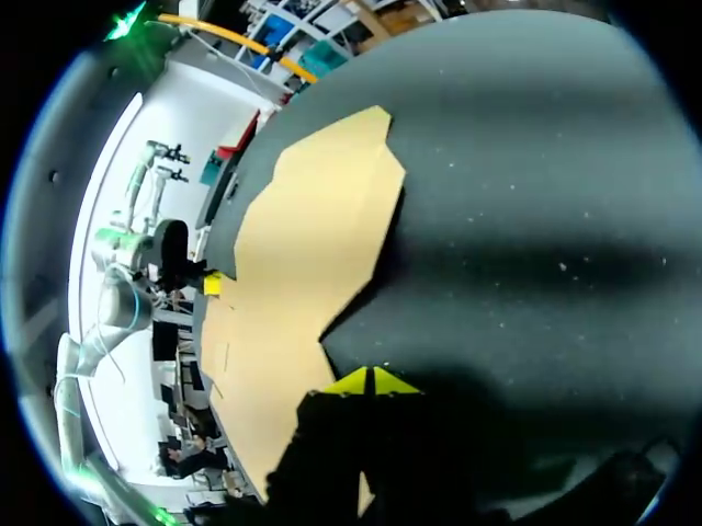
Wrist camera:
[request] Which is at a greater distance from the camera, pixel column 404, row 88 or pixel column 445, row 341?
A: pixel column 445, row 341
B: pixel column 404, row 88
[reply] B: pixel column 404, row 88
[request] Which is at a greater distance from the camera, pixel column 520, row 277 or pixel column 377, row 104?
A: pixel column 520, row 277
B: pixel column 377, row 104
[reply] B: pixel column 377, row 104
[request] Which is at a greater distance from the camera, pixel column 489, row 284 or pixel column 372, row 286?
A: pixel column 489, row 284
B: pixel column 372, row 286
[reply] B: pixel column 372, row 286
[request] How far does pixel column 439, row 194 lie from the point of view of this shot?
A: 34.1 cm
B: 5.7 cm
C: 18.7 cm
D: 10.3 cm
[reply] D: 10.3 cm
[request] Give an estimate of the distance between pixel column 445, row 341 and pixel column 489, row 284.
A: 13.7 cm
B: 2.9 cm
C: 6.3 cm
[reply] B: 2.9 cm
